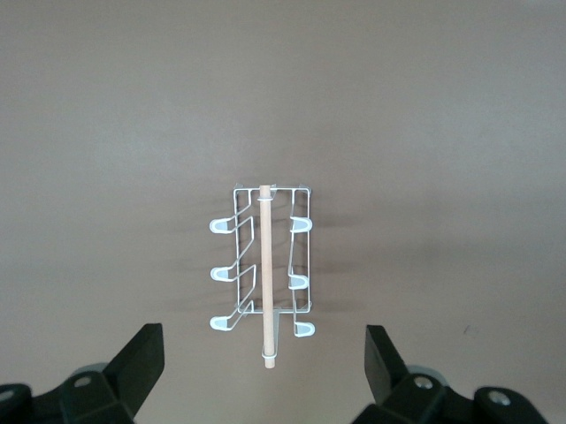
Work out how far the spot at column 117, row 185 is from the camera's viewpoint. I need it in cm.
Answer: The depth of the spot at column 117, row 185 is 61.0 cm.
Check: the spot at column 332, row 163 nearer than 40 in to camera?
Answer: Yes.
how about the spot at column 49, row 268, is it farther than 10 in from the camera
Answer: Yes.
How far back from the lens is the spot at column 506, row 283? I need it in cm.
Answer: The range from the camera to the spot at column 506, row 283 is 62.5 cm.
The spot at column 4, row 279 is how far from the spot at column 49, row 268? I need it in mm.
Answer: In the real scene, the spot at column 49, row 268 and the spot at column 4, row 279 are separated by 87 mm, point to point.
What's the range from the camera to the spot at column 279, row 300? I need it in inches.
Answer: The depth of the spot at column 279, row 300 is 25.0 in.
